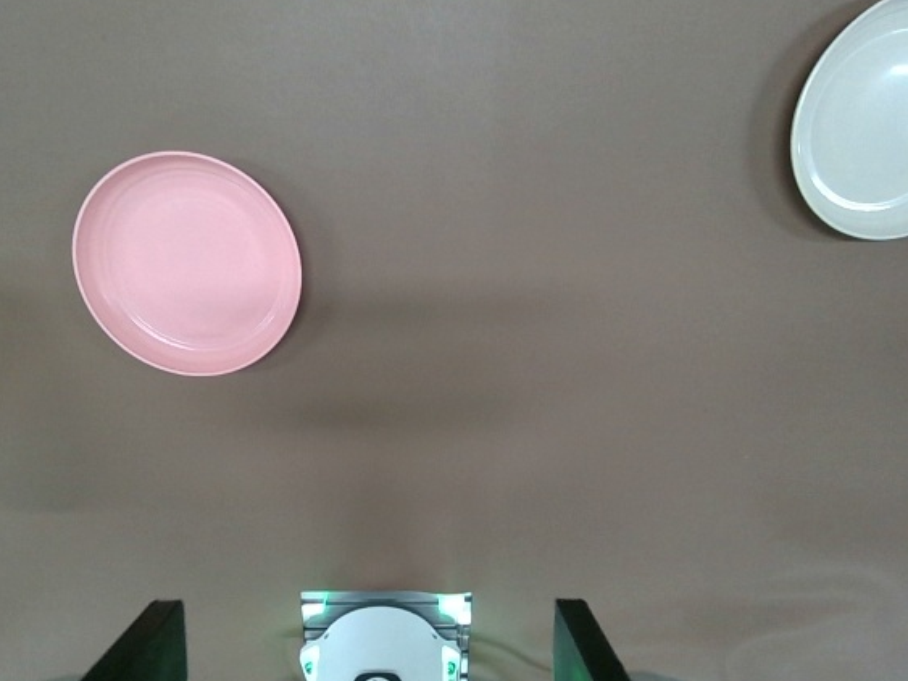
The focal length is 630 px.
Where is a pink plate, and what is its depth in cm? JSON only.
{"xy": [186, 252], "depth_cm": 56.1}
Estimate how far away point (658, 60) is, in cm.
51.4
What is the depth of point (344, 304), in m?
0.58
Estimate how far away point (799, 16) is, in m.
0.50
